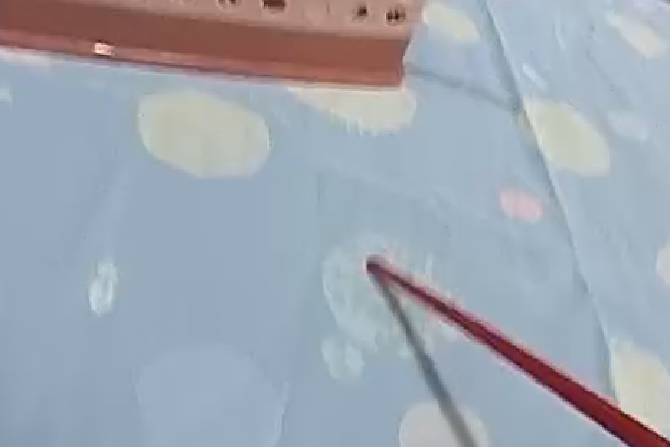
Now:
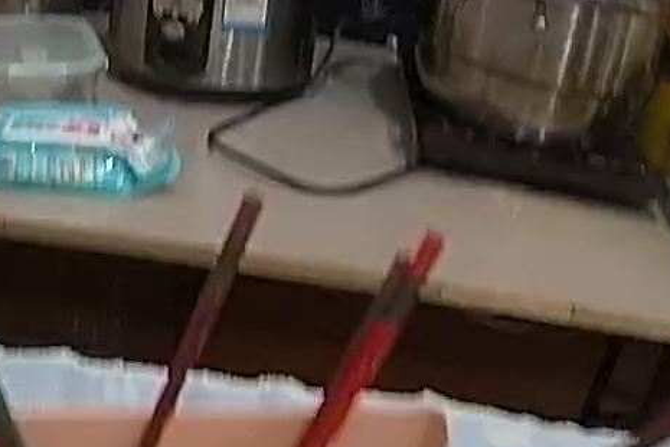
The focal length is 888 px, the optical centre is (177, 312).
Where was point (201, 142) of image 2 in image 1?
out of view
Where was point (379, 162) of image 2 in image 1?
out of view
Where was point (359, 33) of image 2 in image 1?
out of view
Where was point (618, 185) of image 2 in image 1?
out of view
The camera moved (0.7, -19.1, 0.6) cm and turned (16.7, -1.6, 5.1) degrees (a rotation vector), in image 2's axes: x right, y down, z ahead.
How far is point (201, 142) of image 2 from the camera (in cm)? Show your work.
In image 1: out of view, so can't triangulate
Estimated depth ≈ 88.1 cm
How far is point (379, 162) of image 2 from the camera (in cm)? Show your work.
In image 1: out of view, so can't triangulate
Estimated depth ≈ 88.3 cm
